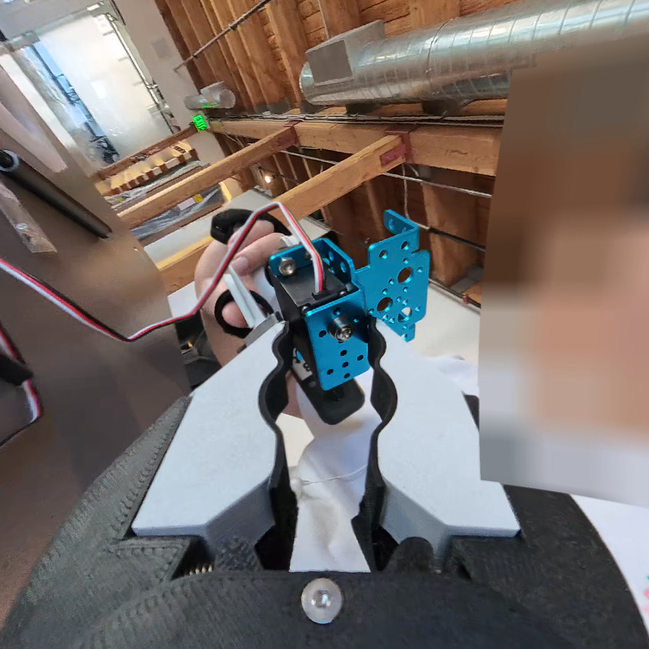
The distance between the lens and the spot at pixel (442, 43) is 198.4 centimetres.
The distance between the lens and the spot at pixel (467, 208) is 315.3 centimetres.
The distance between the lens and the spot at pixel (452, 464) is 7.1 centimetres.
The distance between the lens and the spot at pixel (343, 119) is 372.2 centimetres.
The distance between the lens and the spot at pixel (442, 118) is 255.6 centimetres.
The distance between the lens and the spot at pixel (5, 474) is 11.4 centimetres.
